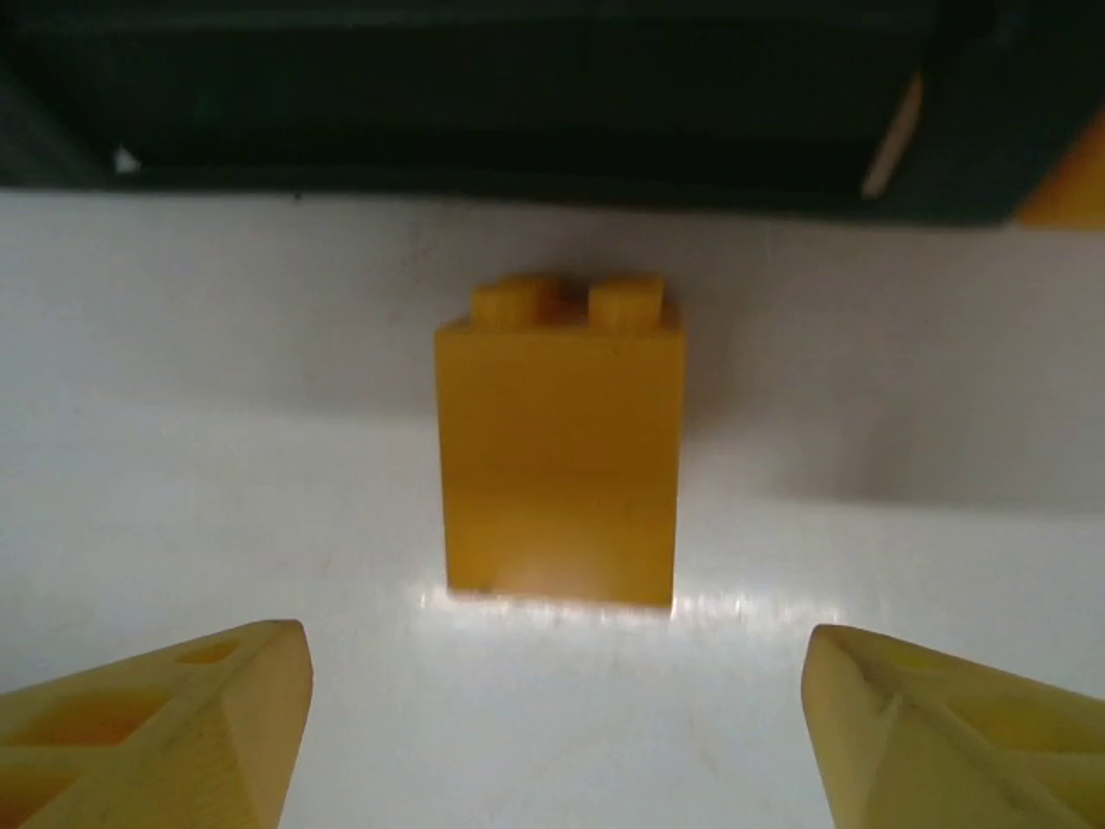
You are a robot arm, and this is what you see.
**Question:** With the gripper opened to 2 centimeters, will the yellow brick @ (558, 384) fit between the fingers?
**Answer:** No

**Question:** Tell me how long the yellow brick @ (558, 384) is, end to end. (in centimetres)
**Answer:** 5.1

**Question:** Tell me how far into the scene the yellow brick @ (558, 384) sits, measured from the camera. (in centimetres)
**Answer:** 8.8

